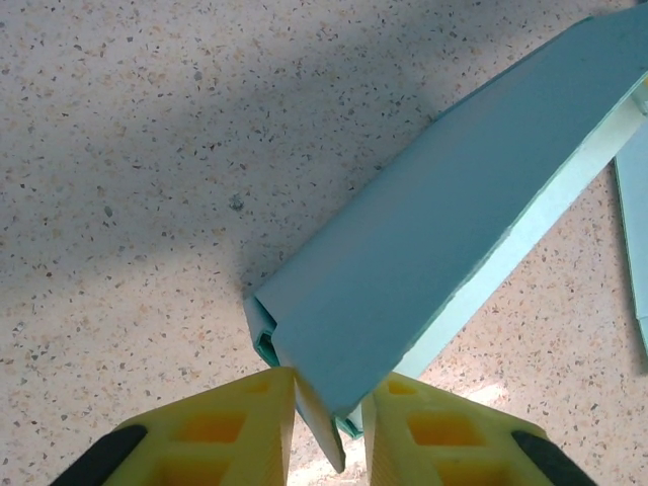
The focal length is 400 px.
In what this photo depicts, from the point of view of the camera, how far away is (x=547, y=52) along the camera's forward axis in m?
0.128

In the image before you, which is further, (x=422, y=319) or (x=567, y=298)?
(x=567, y=298)

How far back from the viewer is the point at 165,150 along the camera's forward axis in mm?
205

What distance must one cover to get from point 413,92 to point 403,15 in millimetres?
48

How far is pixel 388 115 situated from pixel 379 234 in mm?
145

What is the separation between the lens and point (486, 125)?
0.379ft

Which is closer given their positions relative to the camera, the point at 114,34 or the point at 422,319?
the point at 422,319

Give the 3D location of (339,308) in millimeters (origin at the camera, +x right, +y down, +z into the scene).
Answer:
(4, 15, 91)

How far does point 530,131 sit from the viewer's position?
10.5 centimetres

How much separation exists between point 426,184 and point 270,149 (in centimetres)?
12.5

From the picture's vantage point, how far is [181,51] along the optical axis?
8.27 inches

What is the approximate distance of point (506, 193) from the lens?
0.094 metres

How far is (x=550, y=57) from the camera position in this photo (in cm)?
12.5

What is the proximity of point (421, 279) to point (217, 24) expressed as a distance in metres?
0.197

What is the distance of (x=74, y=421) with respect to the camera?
190mm

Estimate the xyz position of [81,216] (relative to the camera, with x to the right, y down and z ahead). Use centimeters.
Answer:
(-12.2, -1.3, 19.6)

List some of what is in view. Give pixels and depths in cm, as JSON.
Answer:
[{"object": "box", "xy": [446, 233], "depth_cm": 9.4}]

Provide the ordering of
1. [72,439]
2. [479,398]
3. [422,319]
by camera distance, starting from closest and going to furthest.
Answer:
1. [422,319]
2. [72,439]
3. [479,398]
